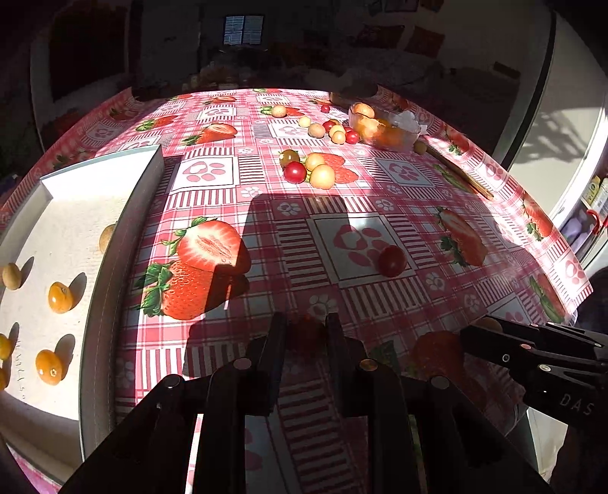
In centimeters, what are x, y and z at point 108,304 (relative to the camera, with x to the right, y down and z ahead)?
(-11.3, 2.5, 9.7)

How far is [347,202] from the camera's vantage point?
8.41 inches

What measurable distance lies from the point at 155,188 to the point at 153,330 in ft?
0.475

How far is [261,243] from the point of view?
0.165 m

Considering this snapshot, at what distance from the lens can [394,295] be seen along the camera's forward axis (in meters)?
0.152

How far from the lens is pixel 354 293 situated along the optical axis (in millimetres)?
149

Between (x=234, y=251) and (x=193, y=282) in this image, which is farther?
(x=234, y=251)

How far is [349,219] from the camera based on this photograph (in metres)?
0.197

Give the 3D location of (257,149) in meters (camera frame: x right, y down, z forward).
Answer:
(-0.060, -0.136, 0.263)

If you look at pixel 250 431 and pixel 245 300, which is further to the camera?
pixel 245 300

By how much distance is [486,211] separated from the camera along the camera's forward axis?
0.884 feet

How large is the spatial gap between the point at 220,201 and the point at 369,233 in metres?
0.130

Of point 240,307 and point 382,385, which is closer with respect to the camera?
point 382,385

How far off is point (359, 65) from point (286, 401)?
2.904m

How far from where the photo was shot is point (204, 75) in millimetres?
1319

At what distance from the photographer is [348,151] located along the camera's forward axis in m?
0.294

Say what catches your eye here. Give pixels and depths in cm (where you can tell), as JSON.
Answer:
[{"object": "white tray", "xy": [57, 236]}, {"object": "red cherry tomato", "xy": [307, 331], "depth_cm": 12.8}]

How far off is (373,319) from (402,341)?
0.078ft
